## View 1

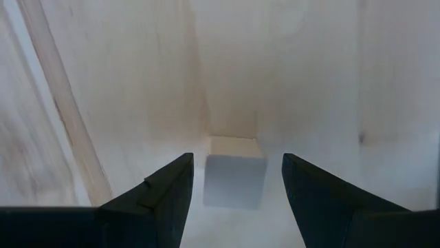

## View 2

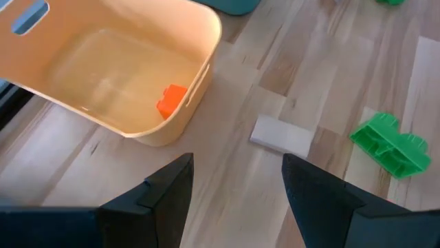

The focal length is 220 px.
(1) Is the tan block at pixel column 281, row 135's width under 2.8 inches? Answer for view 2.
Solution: Yes.
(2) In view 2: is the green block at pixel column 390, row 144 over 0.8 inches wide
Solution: Yes.
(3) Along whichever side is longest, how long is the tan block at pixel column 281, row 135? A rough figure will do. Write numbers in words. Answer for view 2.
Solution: Two inches.
